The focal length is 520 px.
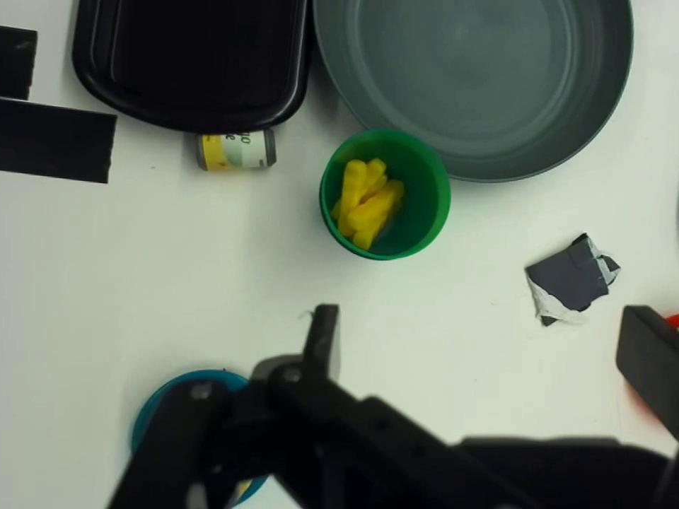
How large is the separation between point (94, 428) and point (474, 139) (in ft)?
1.14

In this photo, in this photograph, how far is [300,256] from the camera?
390 mm

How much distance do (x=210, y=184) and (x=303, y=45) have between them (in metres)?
0.12

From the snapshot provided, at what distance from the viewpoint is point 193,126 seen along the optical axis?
1.180ft

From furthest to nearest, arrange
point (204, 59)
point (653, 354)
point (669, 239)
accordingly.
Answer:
point (669, 239) → point (204, 59) → point (653, 354)

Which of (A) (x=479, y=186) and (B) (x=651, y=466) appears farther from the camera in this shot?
(A) (x=479, y=186)

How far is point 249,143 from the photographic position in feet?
1.19

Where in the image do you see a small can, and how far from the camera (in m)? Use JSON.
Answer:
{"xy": [236, 150], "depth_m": 0.364}

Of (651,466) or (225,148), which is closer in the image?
(651,466)

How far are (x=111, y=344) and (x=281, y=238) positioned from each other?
0.452ft

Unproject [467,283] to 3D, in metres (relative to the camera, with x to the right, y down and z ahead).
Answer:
(0.101, 0.023, 0.404)

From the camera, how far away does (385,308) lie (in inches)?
15.59

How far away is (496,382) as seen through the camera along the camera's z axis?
1.330ft

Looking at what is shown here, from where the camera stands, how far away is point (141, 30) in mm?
380

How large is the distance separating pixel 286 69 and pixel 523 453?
1.150ft

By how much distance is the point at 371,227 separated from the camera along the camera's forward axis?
0.34 meters

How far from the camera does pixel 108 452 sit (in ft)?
1.21

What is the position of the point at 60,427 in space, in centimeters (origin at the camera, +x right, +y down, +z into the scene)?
(-18.9, 11.8, 36.7)
